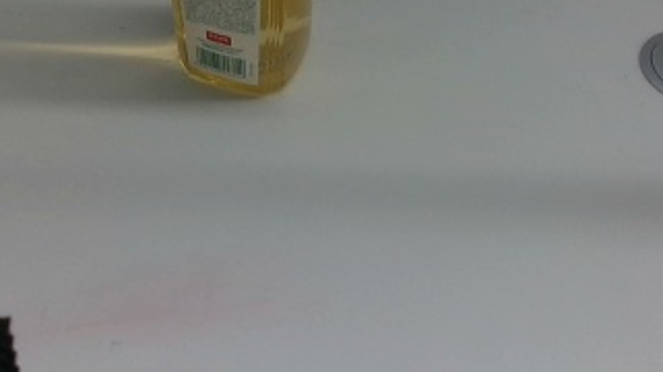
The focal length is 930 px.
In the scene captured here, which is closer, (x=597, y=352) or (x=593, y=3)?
(x=597, y=352)

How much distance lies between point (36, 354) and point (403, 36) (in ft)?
0.814

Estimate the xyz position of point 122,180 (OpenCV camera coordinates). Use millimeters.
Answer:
(-96, -3, 434)

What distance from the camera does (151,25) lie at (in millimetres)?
497

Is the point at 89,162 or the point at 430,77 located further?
the point at 430,77

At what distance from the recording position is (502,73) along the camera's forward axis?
49.2 cm

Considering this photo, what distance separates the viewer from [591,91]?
488mm

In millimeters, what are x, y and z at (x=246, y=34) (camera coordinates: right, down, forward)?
(-40, -71, 435)

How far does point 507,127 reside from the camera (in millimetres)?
469

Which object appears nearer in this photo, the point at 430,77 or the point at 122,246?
the point at 122,246

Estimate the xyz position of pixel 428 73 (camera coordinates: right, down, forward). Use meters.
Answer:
(0.051, -0.059, 0.489)

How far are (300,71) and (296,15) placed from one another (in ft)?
0.145

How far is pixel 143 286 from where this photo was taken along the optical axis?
402 mm

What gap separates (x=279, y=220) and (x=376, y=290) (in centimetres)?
5.6

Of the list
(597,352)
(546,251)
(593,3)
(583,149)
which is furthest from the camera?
(593,3)

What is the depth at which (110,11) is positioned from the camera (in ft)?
1.641

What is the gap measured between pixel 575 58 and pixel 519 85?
0.040m

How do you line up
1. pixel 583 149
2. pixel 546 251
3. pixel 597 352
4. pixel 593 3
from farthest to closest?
pixel 593 3 > pixel 583 149 > pixel 546 251 > pixel 597 352

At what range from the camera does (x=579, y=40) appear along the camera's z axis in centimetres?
51.1

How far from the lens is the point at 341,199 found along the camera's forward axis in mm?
436

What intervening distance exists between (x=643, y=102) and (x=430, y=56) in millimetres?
115

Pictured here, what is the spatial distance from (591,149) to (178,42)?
214 mm

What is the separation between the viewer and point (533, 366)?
15.42 inches
